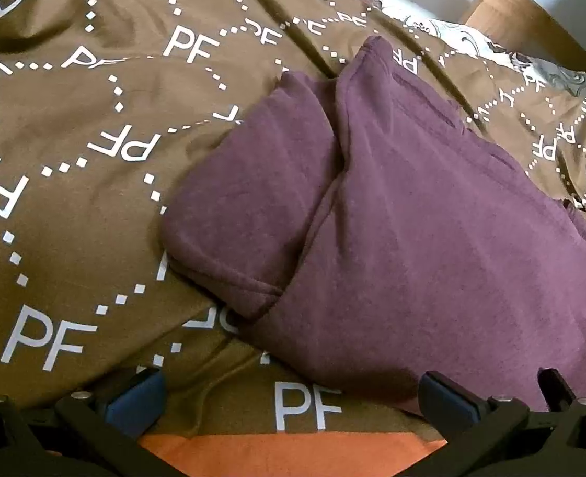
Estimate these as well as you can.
<question>I'd like to know the distance between the spot at pixel (256,103) and the brown bedspread located at (26,213). [cm]</question>
<answer>15.5 centimetres</answer>
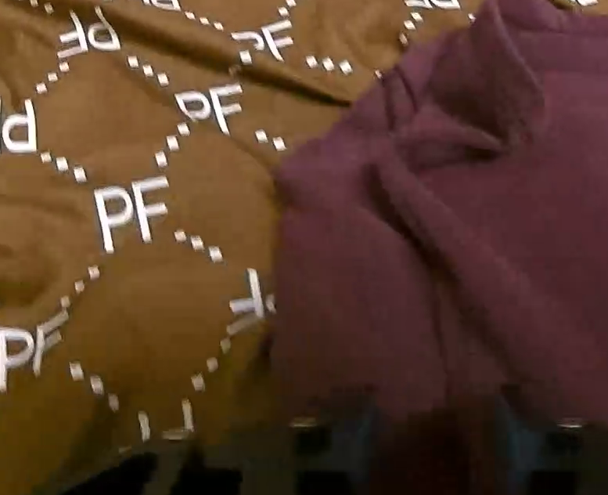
<question>I'd like to know the distance between the spot at pixel (279,137) and the brown bedcover located at (40,204). [cm]</question>
<answer>11.2 centimetres</answer>
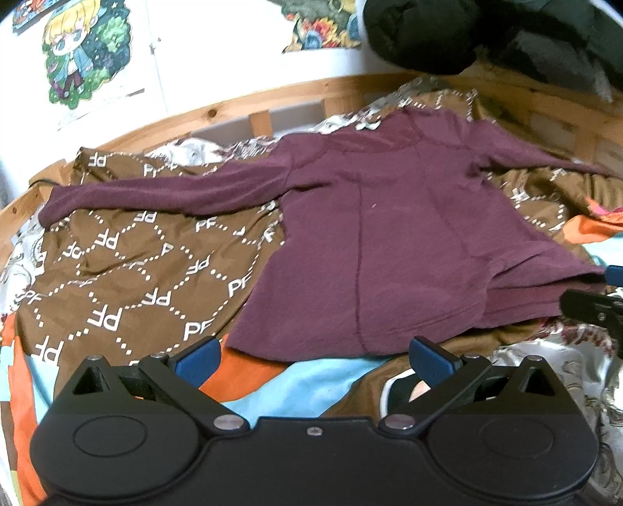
<question>I'd like to know the distance between the brown patterned blanket located at (129,272) and the spot at pixel (486,169). [cm]</question>
<answer>55.4 centimetres</answer>
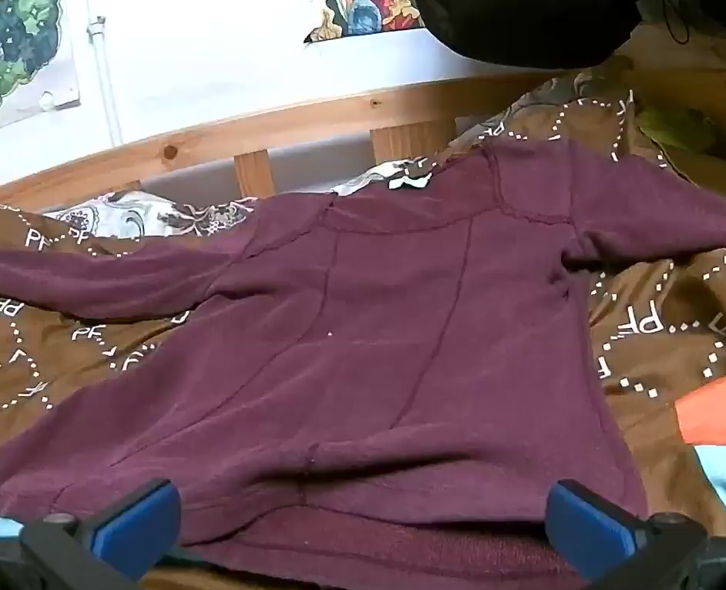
<question>I'd like to know the distance between the spot at pixel (255,571) and the spot at pixel (224,523). [cm]</question>
<answer>2.4 centimetres</answer>
